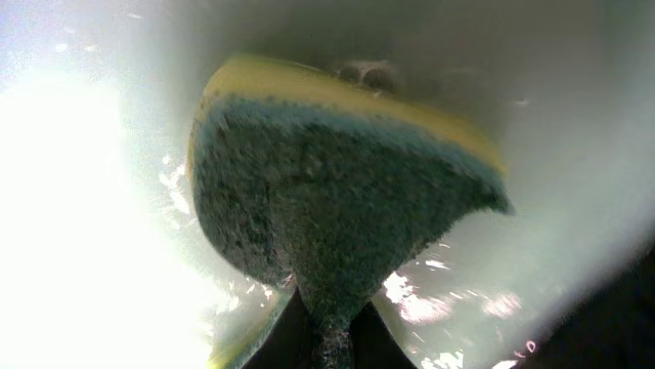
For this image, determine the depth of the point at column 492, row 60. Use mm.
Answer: 75 millimetres
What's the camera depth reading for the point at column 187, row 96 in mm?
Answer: 76 millimetres
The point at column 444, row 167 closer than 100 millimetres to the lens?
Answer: yep
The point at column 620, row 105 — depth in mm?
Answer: 81 millimetres
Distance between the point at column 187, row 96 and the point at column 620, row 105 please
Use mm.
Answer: 104 millimetres
